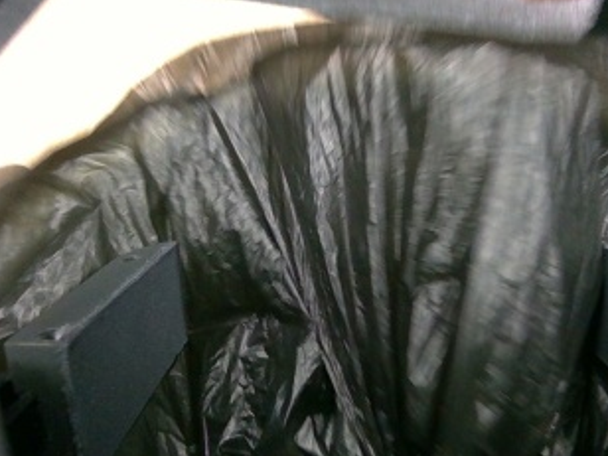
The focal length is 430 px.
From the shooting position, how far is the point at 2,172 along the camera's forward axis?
365 millimetres

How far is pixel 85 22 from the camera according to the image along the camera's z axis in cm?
44.0

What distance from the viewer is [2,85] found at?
0.410 m

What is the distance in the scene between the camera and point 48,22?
44.4 centimetres

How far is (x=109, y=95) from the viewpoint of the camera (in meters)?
0.393

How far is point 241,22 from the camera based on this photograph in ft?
1.383

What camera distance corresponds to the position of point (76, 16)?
0.445 m

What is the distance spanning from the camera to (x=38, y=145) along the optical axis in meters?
0.375
